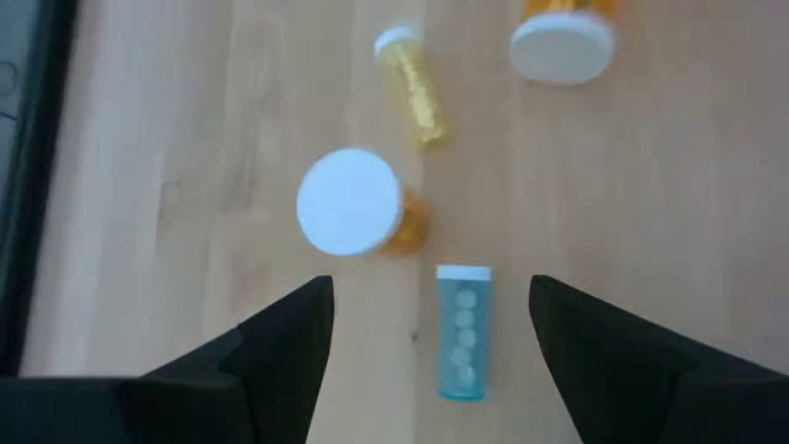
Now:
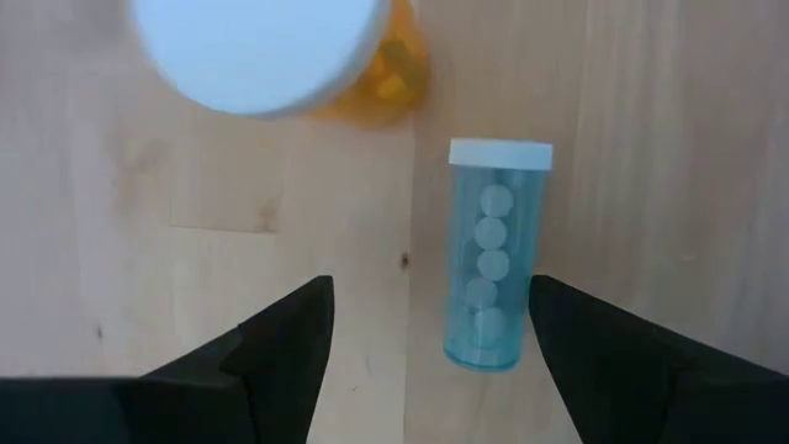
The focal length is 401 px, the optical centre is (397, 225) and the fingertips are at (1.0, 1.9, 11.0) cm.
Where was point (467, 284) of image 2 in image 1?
[452, 351]
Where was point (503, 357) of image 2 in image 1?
[474, 393]
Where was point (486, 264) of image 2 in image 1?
[463, 338]
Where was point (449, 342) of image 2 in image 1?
[441, 387]
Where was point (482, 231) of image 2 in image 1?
[459, 317]
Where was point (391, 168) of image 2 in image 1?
[406, 281]
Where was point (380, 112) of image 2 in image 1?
[399, 249]
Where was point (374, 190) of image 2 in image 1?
[395, 294]
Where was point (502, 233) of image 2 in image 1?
[471, 318]
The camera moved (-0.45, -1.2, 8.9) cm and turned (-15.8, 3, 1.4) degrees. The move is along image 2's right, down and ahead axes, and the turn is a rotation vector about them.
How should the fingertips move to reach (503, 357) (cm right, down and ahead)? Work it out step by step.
In image 1: (474, 393)
Lens distortion: small
Without the rotation = (474, 393) rotated by (15.8, -3, -1.4) degrees = (450, 271)
Parallax in y = 271 - 357 = -86 px
Pixels from centre = 271 - 225 = 46 px
Depth = (focal length * move down - pixels from centre * move ahead) / parallax = (401 * (-1.2) - 46 * 8.9) / (-86) = (-481.2 - 409.4) / (-86) = -890.6 / (-86) = 10.4 cm
Right of the camera = (x - centre x) * depth / focal length = (503 - 397) * 10.4 / 401 = 2.7 cm
Down from the camera = (y - centre y) * depth / focal length = (357 - 225) * 10.4 / 401 = 3.4 cm
From the fingertips = (right, down, depth) - fingertips = (2.7, 3.4, 10.4) - (1.0, 1.9, 11.0) = (1.7, 1.5, -0.6) cm
If I closed now, would that point be between the fingertips? maybe
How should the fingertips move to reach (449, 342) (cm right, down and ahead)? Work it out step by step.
In image 1: (441, 387)
Lens distortion: small
Without the rotation = (441, 387) rotated by (15.8, -3, -1.4) degrees = (420, 267)
Parallax in y = 267 - 342 = -75 px
Pixels from centre = 267 - 225 = 42 px
Depth = (focal length * move down - pixels from centre * move ahead) / parallax = (401 * (-1.2) - 42 * 8.9) / (-75) = (-481.2 - 373.8) / (-75) = -855 / (-75) = 11.4 cm
Right of the camera = (x - centre x) * depth / focal length = (449 - 397) * 11.4 / 401 = 1.5 cm
Down from the camera = (y - centre y) * depth / focal length = (342 - 225) * 11.4 / 401 = 3.3 cm
From the fingertips = (right, down, depth) - fingertips = (1.5, 3.3, 11.4) - (1.0, 1.9, 11.0) = (0.5, 1.4, 0.4) cm
If I closed now, would that point be between the fingertips? maybe
